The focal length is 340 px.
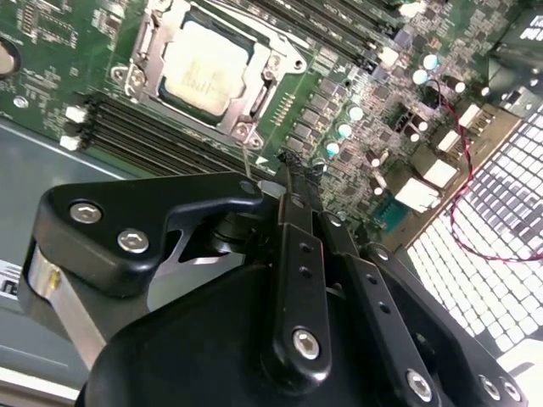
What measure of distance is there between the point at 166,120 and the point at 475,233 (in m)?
0.193

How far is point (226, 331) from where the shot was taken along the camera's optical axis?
6.6 centimetres

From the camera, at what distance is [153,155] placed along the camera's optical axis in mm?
229

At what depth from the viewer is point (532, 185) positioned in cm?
15.7

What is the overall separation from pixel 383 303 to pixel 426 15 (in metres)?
0.172

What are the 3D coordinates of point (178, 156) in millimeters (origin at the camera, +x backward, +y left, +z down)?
(-229, 62, -31)

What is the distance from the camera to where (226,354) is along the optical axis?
6.2 centimetres

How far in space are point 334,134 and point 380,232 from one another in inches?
3.34

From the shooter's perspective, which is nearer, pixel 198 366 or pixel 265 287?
pixel 198 366

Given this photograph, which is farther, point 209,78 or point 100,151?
point 100,151

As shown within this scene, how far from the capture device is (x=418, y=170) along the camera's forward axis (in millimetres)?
211

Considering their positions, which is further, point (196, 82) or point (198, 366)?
point (196, 82)

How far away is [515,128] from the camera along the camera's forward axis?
0.178m

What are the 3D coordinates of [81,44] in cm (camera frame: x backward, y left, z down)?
(-19.6, 11.1, -9.3)

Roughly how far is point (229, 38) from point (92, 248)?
158 mm

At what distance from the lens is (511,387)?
80 mm

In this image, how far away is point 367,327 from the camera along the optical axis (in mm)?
76

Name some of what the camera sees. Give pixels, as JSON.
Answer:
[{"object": "thin wire rod", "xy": [246, 156]}]
